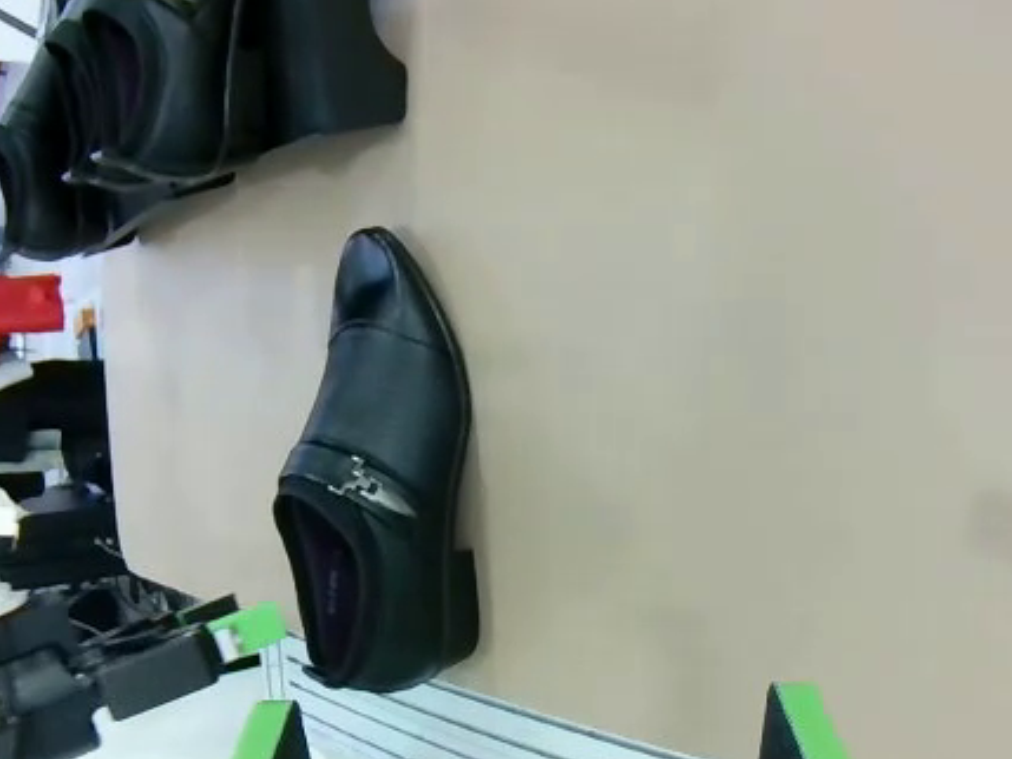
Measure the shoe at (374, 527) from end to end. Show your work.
Physical size ≈ 27.1 cm
Edges: (364, 232), (380, 689)
Size in pixels = √((380 − 364)² + (689 − 232)²) = 457 px
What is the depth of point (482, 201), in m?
0.475
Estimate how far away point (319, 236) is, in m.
0.588
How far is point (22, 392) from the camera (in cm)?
169.2
